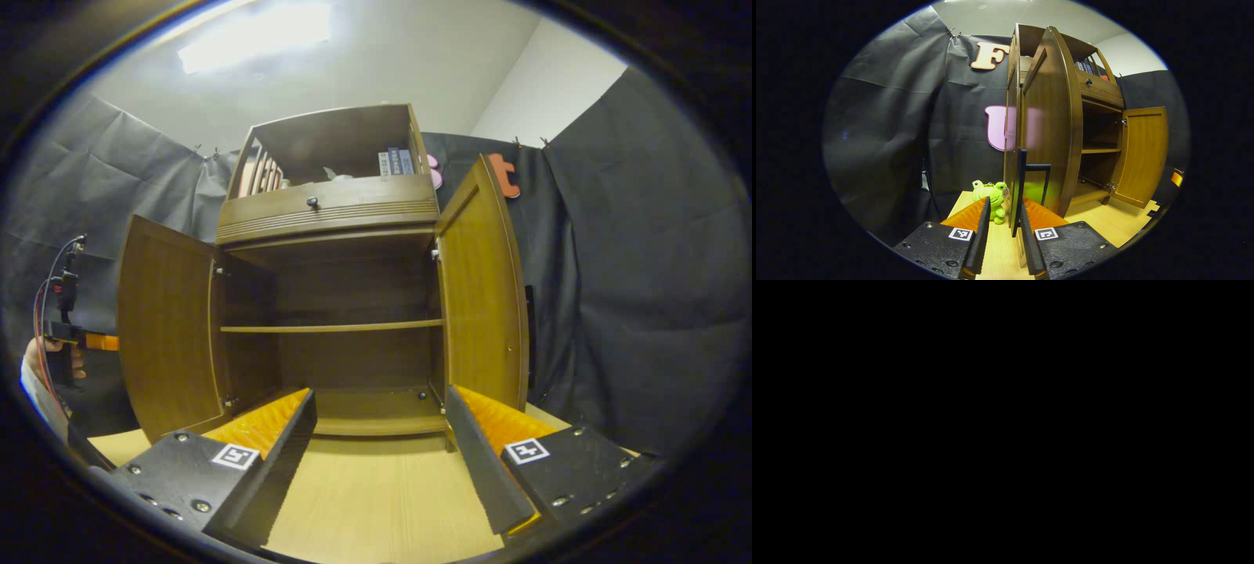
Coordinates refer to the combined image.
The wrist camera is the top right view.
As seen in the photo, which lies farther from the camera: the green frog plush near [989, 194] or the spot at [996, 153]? I think the spot at [996, 153].
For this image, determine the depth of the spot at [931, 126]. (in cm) 53 cm, roughly.
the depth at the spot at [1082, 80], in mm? Looks like 371 mm.
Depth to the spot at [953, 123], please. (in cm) Roughly 66 cm from the viewpoint.
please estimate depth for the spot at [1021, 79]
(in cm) 35 cm.
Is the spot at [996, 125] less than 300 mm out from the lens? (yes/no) no
